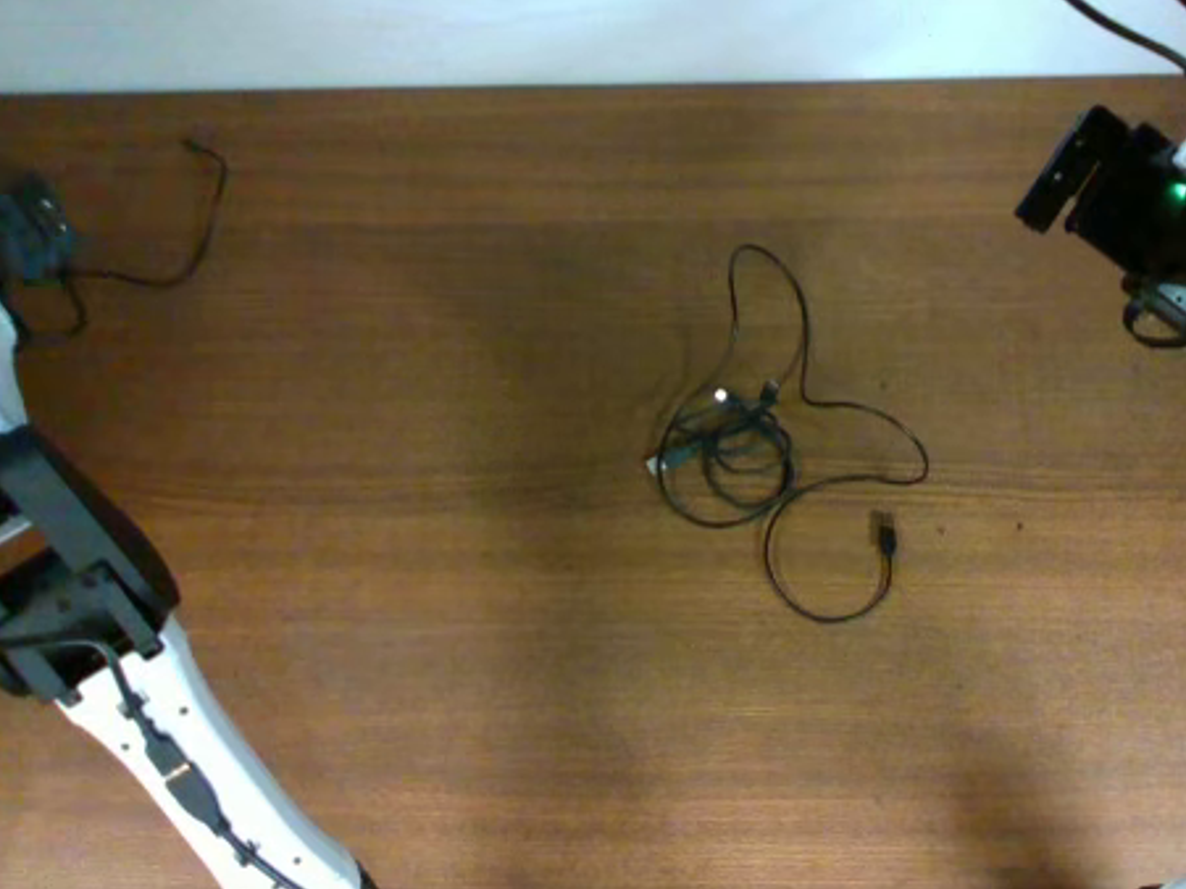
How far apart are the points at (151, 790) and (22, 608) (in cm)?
11.8
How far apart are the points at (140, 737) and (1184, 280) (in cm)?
58.8
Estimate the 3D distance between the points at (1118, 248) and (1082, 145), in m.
0.059
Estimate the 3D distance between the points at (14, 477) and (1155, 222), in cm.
57.2
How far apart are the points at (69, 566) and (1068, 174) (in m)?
0.550
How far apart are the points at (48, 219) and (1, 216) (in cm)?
3.5
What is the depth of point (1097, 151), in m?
0.628
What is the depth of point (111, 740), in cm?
63.3
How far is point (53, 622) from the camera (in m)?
0.611
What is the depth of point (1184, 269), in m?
0.584
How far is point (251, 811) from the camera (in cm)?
66.1
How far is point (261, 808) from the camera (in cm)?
66.5
